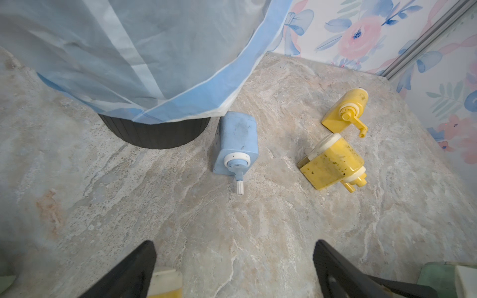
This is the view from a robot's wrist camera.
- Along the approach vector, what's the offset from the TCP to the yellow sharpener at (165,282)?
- 1.0 centimetres.
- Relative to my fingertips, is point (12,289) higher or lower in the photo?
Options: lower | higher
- lower
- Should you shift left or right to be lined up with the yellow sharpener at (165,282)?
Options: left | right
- left
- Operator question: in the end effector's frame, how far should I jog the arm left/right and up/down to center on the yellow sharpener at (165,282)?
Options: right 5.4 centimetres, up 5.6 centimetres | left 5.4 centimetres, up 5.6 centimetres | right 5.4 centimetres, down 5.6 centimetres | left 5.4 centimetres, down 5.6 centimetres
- left 5.4 centimetres, down 5.6 centimetres
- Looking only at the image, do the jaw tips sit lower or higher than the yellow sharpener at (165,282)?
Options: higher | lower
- higher
